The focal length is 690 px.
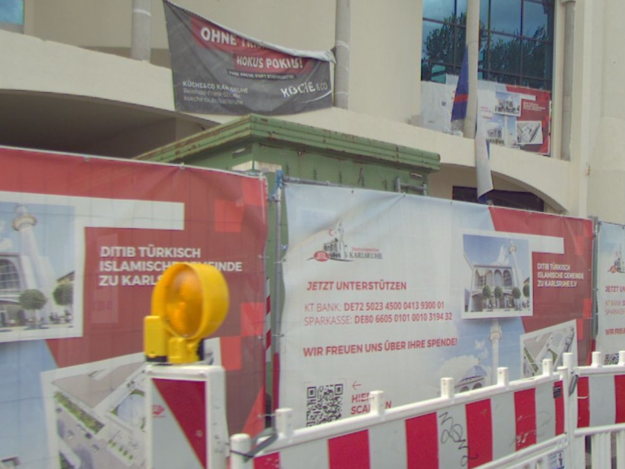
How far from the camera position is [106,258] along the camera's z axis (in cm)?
331

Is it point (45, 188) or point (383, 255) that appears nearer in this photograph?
point (45, 188)

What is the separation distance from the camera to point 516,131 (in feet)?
62.5

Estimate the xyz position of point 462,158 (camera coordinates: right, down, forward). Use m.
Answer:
(3.53, -1.69, 16.06)

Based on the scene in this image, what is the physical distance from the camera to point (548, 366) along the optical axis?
215 inches

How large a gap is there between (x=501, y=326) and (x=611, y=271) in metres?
1.75

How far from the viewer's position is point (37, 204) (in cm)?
313

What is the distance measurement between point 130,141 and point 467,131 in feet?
25.1

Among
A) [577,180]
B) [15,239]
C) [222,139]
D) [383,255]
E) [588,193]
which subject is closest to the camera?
[15,239]

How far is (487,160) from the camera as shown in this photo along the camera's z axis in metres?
16.3

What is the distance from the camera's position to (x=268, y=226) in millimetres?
3878

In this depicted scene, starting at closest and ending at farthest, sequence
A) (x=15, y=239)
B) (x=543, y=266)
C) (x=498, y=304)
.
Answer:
(x=15, y=239), (x=498, y=304), (x=543, y=266)

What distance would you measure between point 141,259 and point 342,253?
1.26 meters

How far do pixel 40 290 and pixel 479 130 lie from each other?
14457mm

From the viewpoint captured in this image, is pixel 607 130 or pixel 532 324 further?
pixel 607 130

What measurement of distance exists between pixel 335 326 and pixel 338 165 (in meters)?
2.81

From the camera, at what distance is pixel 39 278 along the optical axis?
3130 mm

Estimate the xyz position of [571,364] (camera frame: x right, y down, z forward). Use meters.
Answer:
(2.21, 1.06, 5.73)

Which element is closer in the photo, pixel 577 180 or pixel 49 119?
pixel 49 119

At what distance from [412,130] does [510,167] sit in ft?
11.8

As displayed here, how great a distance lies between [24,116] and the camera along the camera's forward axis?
45.5 ft

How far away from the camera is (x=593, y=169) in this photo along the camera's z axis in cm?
2048

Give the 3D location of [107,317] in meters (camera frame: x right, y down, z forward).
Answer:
(-0.96, 0.38, 3.29)
